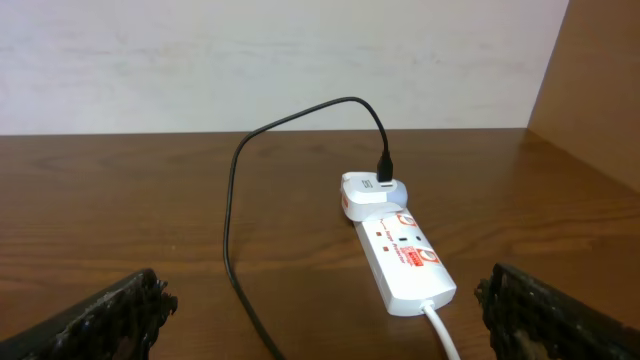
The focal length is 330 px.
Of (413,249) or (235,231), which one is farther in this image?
(235,231)

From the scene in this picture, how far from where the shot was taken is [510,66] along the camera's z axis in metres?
0.632

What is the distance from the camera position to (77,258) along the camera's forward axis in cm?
32.8

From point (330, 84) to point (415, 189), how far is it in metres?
0.259

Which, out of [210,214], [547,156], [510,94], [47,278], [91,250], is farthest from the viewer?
[510,94]

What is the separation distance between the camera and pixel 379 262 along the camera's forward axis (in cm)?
30.5

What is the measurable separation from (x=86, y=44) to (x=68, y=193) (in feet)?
0.815

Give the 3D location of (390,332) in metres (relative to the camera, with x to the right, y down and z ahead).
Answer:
(0.062, 0.129, 0.271)

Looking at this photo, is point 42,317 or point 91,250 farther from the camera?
point 91,250

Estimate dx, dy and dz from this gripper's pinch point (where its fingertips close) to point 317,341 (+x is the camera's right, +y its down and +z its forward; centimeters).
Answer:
(0.1, 9.7, 16.7)

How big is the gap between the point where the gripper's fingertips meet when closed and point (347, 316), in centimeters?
20.8

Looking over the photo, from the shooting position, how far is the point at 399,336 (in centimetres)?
26.9

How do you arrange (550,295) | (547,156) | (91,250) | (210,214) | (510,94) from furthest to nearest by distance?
(510,94)
(547,156)
(210,214)
(91,250)
(550,295)

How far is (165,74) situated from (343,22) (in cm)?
31.5

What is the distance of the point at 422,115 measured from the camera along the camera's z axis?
2.163ft

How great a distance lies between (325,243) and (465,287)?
0.483ft

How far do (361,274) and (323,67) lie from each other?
0.393 metres

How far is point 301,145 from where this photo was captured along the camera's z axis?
57.8 cm

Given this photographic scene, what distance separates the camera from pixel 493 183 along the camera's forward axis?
1.612ft

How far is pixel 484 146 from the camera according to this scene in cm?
60.8

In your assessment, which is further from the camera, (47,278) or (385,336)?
(47,278)

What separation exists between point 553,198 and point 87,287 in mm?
581

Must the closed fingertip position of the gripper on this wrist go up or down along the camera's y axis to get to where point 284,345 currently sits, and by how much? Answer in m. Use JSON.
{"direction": "down", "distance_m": 0.099}

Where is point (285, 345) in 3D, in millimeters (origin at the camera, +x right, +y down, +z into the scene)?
(-25, 134, 258)

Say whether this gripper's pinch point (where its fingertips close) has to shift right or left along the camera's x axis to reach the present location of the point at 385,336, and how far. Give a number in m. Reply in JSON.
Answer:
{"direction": "right", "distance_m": 0.057}

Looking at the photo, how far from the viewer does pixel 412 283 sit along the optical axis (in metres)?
0.284

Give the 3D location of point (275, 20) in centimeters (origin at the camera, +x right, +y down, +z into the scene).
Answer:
(-6.8, -25.9, 53.1)
